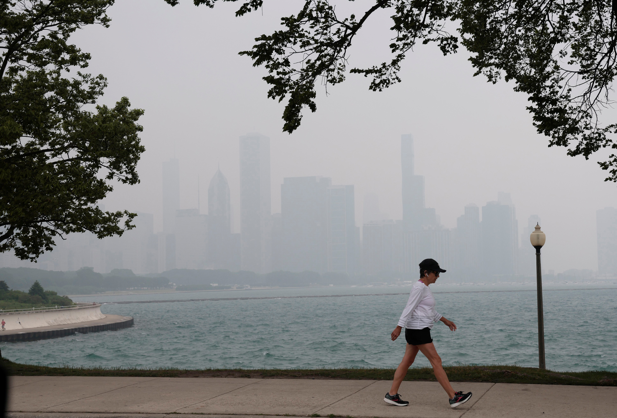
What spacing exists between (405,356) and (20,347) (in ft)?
189

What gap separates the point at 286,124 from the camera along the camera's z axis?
31.4ft

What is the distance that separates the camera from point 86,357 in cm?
4722

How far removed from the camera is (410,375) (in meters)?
10.7

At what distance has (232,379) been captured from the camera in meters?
10.8

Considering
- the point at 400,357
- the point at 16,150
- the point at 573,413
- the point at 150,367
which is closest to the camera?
the point at 573,413

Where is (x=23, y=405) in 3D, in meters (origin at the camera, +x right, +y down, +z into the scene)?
(-4.27, 2.94, 8.47)

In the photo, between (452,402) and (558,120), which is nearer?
(452,402)

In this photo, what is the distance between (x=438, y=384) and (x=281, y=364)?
93.3 feet

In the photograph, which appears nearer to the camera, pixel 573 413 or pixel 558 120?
pixel 573 413

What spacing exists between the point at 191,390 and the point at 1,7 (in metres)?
11.3

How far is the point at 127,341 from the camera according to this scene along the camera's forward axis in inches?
2520

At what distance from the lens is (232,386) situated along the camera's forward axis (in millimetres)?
9875

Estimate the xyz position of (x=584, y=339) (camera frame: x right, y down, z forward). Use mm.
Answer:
(24827, 11762, 50781)

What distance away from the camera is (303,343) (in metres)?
52.4

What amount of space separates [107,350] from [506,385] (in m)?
51.5

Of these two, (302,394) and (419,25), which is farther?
(419,25)

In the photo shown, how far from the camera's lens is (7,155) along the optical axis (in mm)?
15305

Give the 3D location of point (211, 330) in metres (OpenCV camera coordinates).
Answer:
(-12.89, 16.21, 75.44)

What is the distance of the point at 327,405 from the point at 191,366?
30997 mm

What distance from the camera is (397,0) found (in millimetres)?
10828

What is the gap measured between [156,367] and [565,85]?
1961 centimetres

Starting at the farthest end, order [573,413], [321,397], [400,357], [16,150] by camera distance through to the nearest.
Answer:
[400,357]
[16,150]
[321,397]
[573,413]
